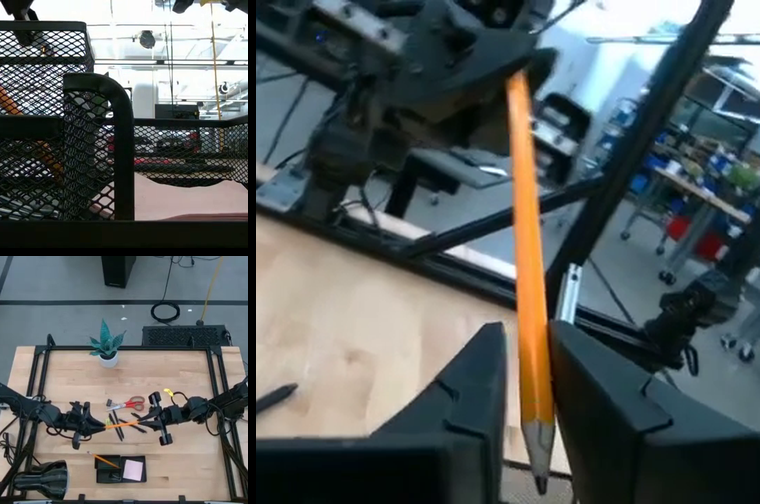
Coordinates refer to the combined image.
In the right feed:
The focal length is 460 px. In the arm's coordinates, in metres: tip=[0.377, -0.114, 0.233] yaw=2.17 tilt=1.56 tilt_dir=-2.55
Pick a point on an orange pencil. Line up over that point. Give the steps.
Orange pencil: pixel (525, 282)
Where the gripper would land: (521, 335)
Error right in the picture ≈ -0.004 m
Error up in the picture ≈ 0.009 m
Picture right, in the arm's axes = (cos(yaw), sin(yaw)) = (cos(2.17), sin(2.17)) = (-0.564, 0.826)
Picture up, in the arm's axes = (-sin(yaw), cos(yaw)) = (-0.826, -0.564)
Move = error right · picture right + error up · picture up = -0.004 · (-0.564, 0.826) + 0.009 · (-0.826, -0.564) = (-0.005, -0.008) m
New position = tip + move = (0.377, -0.114) + (-0.005, -0.008) = (0.372, -0.122) m
Distance to move = √((-0.005)² + (-0.008)²) = 0.009 m
Lined up already (within 0.02 m)? 0.009 < 0.02, so yes
